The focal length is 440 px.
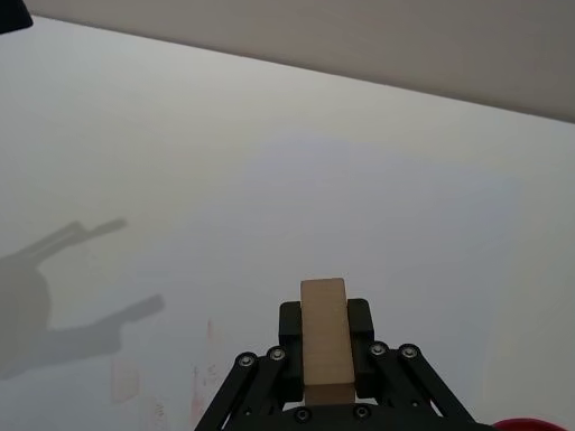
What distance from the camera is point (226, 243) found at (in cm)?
29.6

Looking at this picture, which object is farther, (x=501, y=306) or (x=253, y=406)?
(x=501, y=306)

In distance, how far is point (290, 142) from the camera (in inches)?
14.94

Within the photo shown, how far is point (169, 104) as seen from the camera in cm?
44.2

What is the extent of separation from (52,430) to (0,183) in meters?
0.226

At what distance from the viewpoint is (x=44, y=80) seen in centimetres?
49.8

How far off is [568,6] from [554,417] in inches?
12.16

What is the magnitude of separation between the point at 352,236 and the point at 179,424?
0.151 meters

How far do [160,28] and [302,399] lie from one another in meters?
0.544

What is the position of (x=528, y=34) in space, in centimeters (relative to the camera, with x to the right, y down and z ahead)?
(20.6, -15.5, 35.8)

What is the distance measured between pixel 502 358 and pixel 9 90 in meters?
0.529

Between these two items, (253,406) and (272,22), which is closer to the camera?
(253,406)

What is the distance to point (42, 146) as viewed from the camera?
39.5 cm

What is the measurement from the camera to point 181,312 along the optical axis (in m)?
0.255

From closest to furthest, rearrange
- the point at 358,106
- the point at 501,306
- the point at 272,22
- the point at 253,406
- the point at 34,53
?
the point at 253,406 < the point at 501,306 < the point at 358,106 < the point at 272,22 < the point at 34,53

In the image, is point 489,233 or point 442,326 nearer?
point 442,326

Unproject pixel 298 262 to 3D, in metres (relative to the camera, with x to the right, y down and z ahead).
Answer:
(0.007, 0.030, 0.280)

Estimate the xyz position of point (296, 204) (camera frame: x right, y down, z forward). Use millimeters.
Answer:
(7, -8, 321)

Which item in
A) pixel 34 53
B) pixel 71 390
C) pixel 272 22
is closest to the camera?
pixel 71 390

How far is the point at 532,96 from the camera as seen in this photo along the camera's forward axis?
38.6 centimetres

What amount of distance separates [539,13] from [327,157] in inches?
8.34

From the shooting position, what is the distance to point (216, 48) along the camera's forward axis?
0.542 meters

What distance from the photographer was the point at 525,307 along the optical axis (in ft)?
0.803
